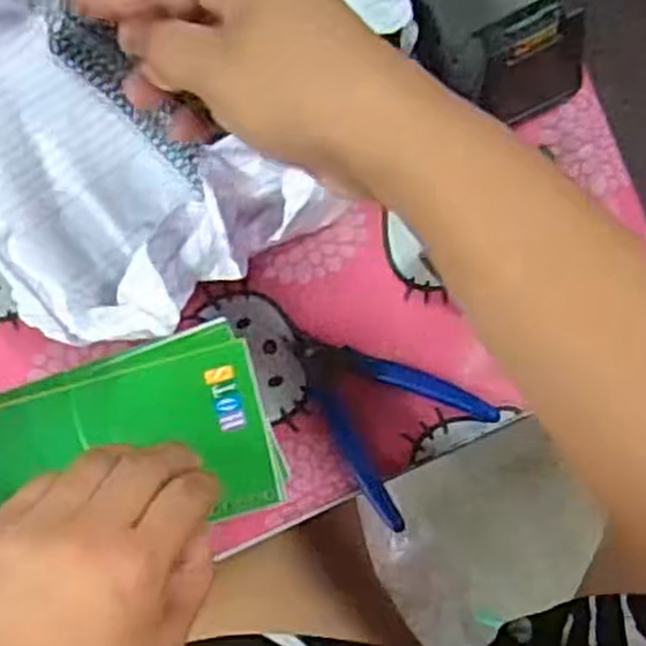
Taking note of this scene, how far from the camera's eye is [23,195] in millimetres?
512

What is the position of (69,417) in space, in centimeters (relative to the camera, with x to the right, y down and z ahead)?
(-11.9, 4.5, 41.7)

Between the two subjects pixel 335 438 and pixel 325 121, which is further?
pixel 335 438

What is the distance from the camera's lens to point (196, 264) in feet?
1.498

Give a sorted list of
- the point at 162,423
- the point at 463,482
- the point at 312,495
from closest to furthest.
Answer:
the point at 162,423 < the point at 312,495 < the point at 463,482

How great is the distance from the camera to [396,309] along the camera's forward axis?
1.628 feet

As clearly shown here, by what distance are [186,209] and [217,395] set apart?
9.9 centimetres

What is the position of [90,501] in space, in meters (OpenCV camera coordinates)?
(-0.090, 0.069, 0.339)

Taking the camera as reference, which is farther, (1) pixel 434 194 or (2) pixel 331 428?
(2) pixel 331 428

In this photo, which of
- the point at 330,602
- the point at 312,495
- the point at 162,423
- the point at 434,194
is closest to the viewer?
the point at 434,194

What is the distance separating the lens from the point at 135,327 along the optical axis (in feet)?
1.492

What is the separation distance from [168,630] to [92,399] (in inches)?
4.69

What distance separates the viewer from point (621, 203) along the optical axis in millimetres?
504

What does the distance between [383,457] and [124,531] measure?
0.608 ft

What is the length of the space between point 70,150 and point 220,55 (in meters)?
0.234

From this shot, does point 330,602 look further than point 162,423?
Yes

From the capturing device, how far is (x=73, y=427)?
0.416 metres

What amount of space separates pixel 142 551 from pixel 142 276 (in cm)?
17.0

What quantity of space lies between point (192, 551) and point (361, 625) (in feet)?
0.716

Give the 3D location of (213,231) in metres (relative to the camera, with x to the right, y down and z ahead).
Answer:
(-0.054, -0.044, 0.445)

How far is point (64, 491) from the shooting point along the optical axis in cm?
34.5

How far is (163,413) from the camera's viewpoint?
1.353 feet

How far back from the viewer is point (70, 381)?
42.9cm
